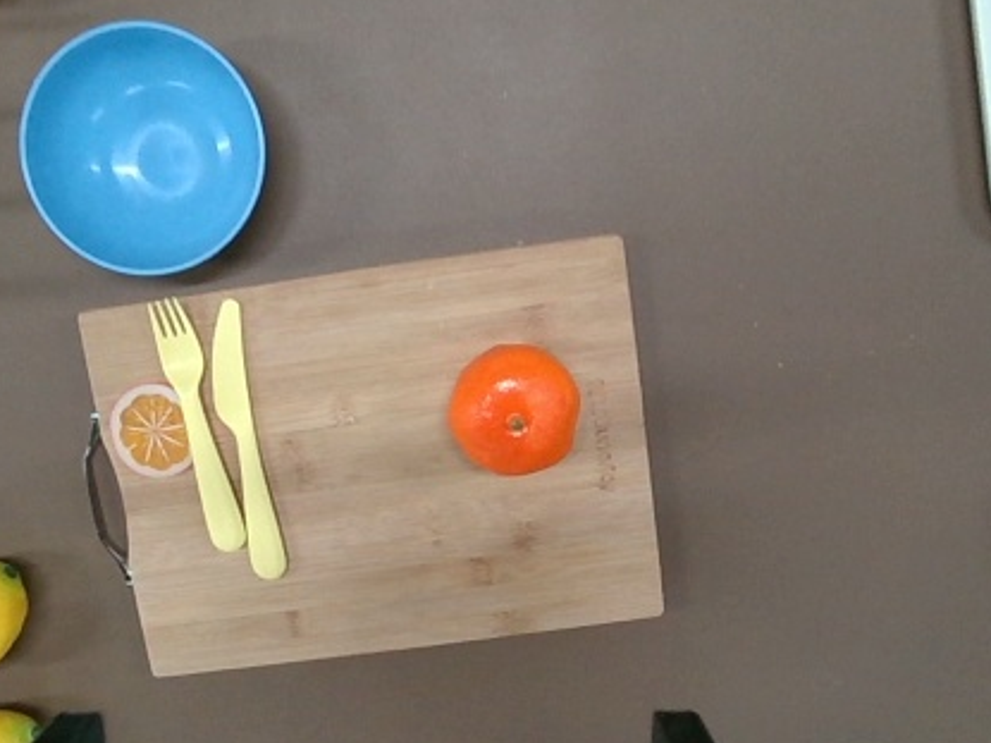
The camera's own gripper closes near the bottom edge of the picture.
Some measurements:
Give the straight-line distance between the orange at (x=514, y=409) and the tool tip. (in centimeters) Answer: I estimate 34.1 cm.
